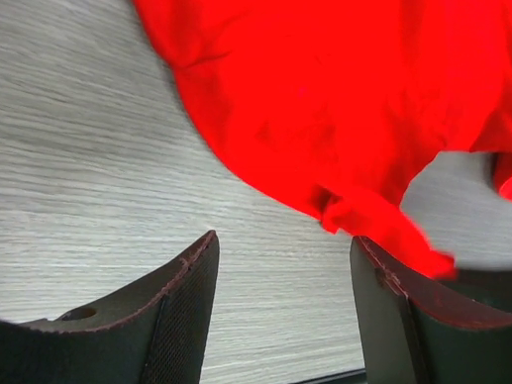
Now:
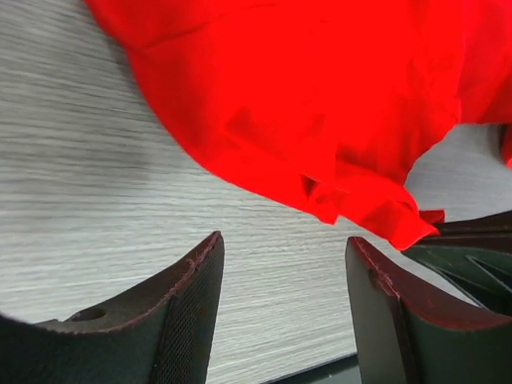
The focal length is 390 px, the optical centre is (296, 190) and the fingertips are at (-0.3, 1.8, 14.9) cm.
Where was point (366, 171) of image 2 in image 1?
[365, 185]
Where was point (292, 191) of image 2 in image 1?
[303, 198]
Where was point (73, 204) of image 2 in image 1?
[115, 194]
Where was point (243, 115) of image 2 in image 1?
[260, 128]
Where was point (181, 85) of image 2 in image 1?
[214, 101]
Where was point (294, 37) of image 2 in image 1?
[305, 67]
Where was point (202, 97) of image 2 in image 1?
[229, 111]
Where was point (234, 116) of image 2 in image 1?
[256, 129]
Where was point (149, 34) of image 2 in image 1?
[191, 56]
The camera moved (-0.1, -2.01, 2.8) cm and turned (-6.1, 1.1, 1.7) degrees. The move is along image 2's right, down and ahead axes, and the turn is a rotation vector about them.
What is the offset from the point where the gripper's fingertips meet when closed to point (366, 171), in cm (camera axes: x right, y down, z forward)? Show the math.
Match in image 1: (365, 185)
Lens distortion: small
Corrected for the turn = (365, 185) rotated by (6.1, -1.1, -1.7) degrees = (357, 141)
Disparity in y = 141 − 171 = -30 px
Pixels from centre = 141 − 190 = -49 px
Depth = (focal length × move down − pixels from centre × move ahead) ÷ disparity = (390 × (-2.01) − (-49) × 2.8) ÷ (-30) = (-783.9 − (-137.2)) ÷ (-30) = -646.7 ÷ (-30) = 21.6 cm
Right of the camera = (x − centre x) × depth ÷ focal length = (366 − 296) × 21.6 ÷ 390 = 3.9 cm
Down from the camera = (y − centre y) × depth ÷ focal length = (171 − 190) × 21.6 ÷ 390 = -1.1 cm
Offset = (right, down, depth) − fingertips = (3.9, -1.1, 21.6) − (-0.3, 1.8, 14.9) = (4.2, -2.9, 6.7) cm
If I closed now, would that point be between the fingertips? no
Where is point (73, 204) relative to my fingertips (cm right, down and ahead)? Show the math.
Match in image 1: (115, 194)
Lens distortion: small
Corrected for the turn = (115, 194) rotated by (6.1, -1.1, -1.7) degrees = (105, 158)
Disparity in y = 158 − 204 = -46 px
Pixels from centre = 158 − 190 = -32 px
Depth = (focal length × move down − pixels from centre × move ahead) ÷ disparity = (390 × (-2.01) − (-32) × 2.8) ÷ (-46) = (-783.9 − (-89.6)) ÷ (-46) = -694.3 ÷ (-46) = 15.1 cm
Right of the camera = (x − centre x) × depth ÷ focal length = (73 − 296) × 15.1 ÷ 390 = -8.6 cm
Down from the camera = (y − centre y) × depth ÷ focal length = (204 − 190) × 15.1 ÷ 390 = 0.5 cm
Offset = (right, down, depth) − fingertips = (-8.6, 0.5, 15.1) − (-0.3, 1.8, 14.9) = (-8.3, -1.3, 0.2) cm
If I closed now, would that point be between the fingertips? no
